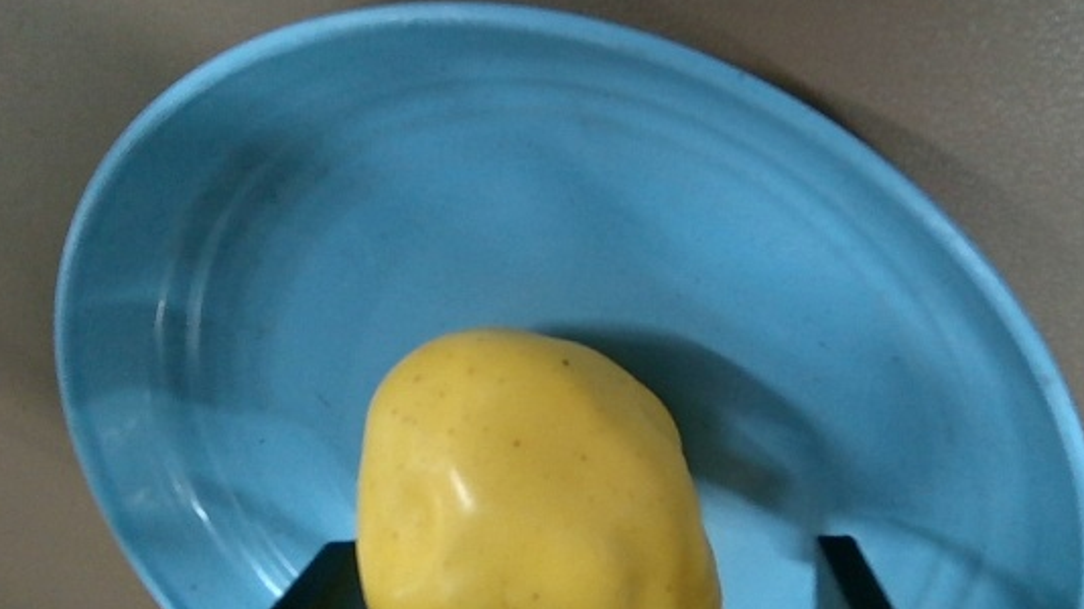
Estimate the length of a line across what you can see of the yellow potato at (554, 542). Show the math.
True size ≈ 5.4 cm
Edges: (358, 542), (705, 542)
Size in pixels = 705 - 358 = 347 px
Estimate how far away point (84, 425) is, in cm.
16.1
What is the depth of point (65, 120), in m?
0.158
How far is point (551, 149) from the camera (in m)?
0.127
